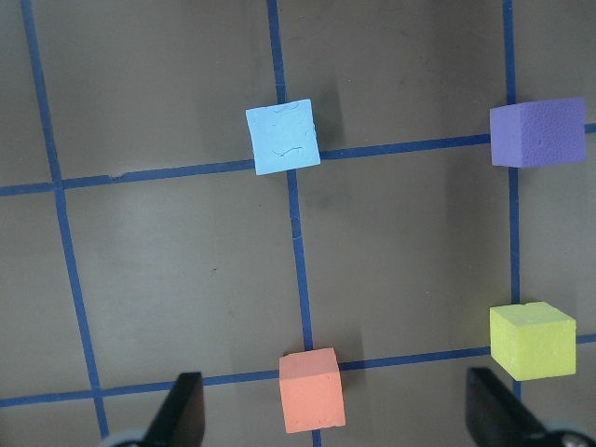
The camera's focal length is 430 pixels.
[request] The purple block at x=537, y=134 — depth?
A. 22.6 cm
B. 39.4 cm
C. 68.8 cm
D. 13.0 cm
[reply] B
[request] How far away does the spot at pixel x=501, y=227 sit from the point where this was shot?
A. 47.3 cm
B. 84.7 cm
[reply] A
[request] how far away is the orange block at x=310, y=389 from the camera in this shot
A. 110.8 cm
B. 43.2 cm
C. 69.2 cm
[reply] B
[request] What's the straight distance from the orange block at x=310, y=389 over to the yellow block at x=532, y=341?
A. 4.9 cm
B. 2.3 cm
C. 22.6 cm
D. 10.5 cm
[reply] C
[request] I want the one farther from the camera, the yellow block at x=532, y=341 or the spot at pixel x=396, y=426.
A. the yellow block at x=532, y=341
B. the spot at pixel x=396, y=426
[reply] B
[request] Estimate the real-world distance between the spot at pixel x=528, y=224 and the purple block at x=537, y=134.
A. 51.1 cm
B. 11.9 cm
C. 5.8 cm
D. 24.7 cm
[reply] B
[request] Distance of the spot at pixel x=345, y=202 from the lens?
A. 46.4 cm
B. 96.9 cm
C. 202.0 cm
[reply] A
